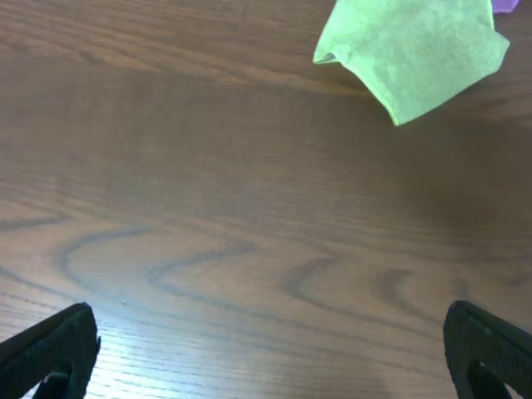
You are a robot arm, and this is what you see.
Measured only along the gripper's pointing direction, how far away from the fingertips is the cloth seen at (x=419, y=45)? Measure in millimetres. 333 mm
Give me the side offset to the cloth seen at (x=419, y=45), measured from the fingertips. Measure in millimetres. right by 158 mm
In this wrist-cam shot, should you move up or down to point straight at the cloth seen at (x=419, y=45)? up
